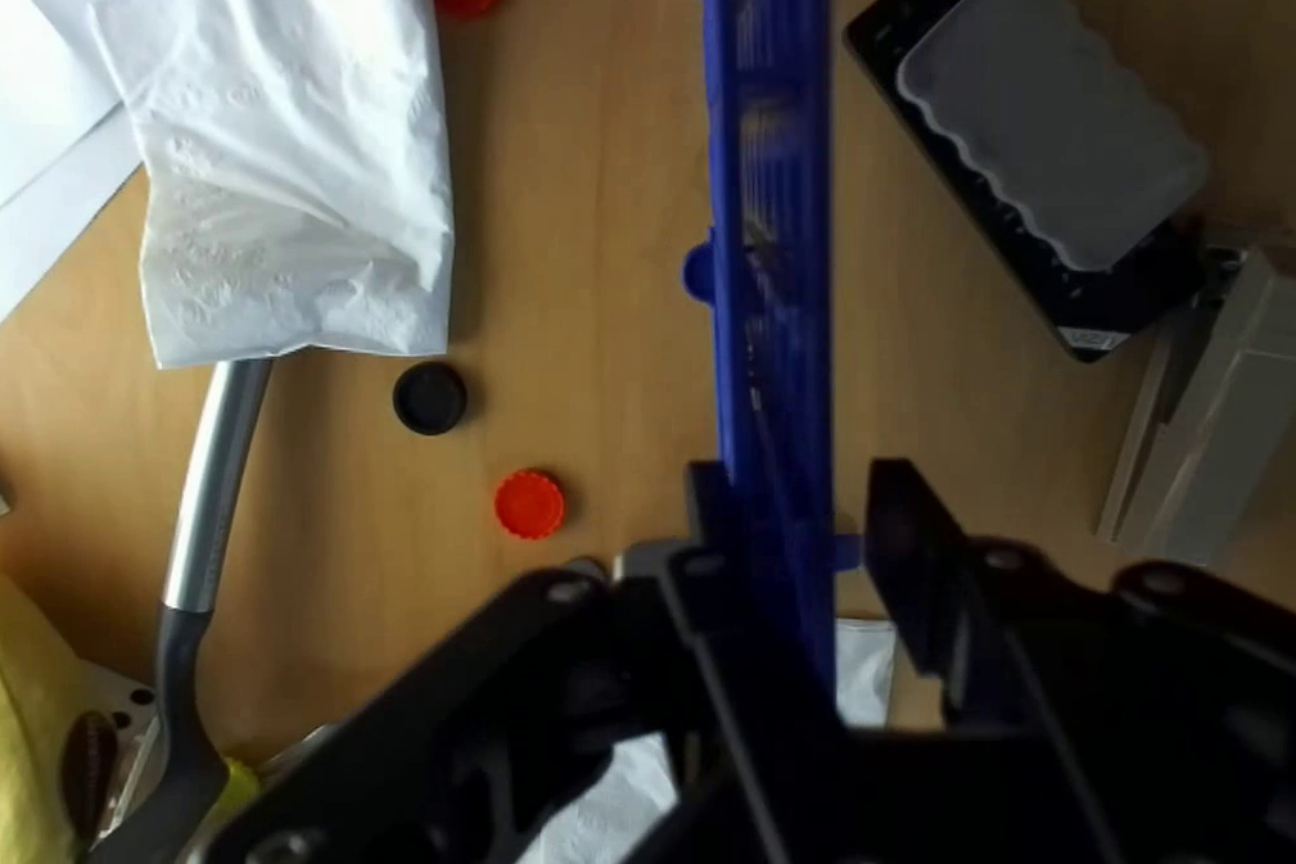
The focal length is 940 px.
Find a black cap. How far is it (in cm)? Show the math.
Position in the image: (429, 398)
Opposite edges: (394, 411), (467, 386)
Size in the image = √((467 − 394)² + (411 − 386)²) = 77 px
Physical size ≈ 3.3 cm
Distance from the camera = focal length × physical size ÷ size in the image = 940 × 3.3 ÷ 77 = 40.3 cm
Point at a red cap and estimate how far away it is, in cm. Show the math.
Position in the image: (529, 505)
Opposite edges: (493, 504), (567, 504)
Size in the image = 567 − 493 = 74 px
Physical size ≈ 3.2 cm
Distance from the camera = focal length × physical size ÷ size in the image = 940 × 3.2 ÷ 74 = 40.6 cm
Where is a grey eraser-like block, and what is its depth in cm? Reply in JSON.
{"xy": [1055, 120], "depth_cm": 32.3}
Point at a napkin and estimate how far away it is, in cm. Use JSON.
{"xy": [296, 172], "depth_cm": 37.4}
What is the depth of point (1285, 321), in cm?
32.2
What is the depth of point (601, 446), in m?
0.40
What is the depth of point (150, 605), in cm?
43.6
